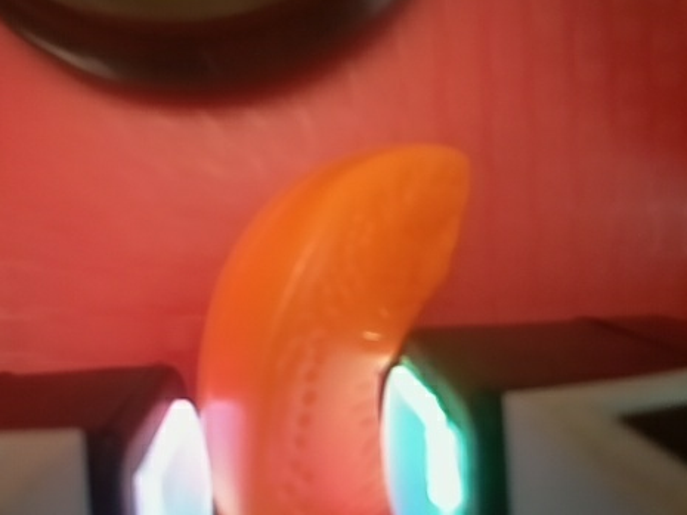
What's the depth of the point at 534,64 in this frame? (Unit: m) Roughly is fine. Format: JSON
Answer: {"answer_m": 0.09}
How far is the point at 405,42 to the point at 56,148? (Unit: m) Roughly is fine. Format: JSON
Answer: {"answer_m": 0.06}
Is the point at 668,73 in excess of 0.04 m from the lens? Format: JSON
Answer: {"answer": true}
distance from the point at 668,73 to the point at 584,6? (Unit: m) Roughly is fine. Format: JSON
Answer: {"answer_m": 0.02}
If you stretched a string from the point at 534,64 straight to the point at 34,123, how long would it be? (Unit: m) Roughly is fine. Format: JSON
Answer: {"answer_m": 0.09}
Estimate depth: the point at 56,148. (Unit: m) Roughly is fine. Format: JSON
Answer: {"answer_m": 0.08}
